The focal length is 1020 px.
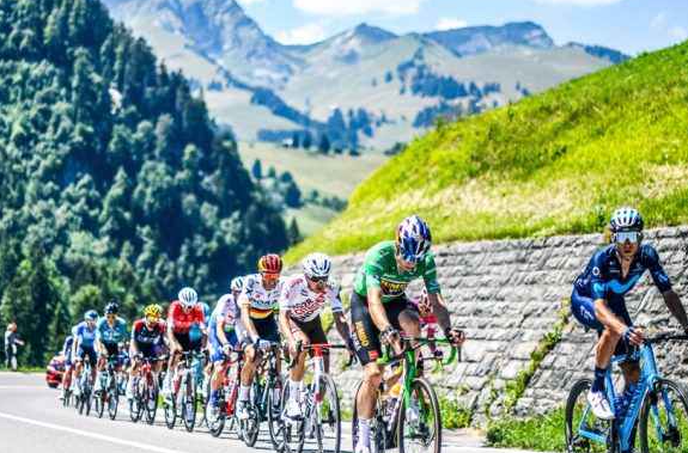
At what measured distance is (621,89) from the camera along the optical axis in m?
28.2

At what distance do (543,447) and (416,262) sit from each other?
4834 millimetres

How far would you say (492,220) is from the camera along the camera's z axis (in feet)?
77.6

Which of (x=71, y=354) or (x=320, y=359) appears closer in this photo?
(x=320, y=359)

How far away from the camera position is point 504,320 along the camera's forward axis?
61.2 ft

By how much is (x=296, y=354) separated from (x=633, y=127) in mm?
15894

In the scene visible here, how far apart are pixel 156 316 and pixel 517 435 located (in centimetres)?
759

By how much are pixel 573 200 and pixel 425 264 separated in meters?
13.9

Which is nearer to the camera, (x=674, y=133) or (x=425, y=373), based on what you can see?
(x=425, y=373)

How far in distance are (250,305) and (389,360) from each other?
507cm

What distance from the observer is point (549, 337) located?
16886 mm

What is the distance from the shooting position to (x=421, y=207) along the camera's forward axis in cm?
2869

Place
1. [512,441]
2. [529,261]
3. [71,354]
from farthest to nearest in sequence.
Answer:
[71,354] > [529,261] > [512,441]

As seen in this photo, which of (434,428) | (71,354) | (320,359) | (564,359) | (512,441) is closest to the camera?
(434,428)

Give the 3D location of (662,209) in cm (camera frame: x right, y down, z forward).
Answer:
(556, -30, 1816)

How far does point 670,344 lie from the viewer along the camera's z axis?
1458 centimetres

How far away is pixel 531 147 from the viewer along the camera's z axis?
2760cm

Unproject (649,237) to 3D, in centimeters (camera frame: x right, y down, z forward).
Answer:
(503, 18, 1714)

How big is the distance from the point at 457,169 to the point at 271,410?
1802 cm

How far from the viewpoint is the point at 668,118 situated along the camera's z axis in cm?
2393

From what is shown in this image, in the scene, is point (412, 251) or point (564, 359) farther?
point (564, 359)

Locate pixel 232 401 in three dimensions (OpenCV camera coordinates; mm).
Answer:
(-1569, 2462, 14387)

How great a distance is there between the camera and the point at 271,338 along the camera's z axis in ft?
45.7
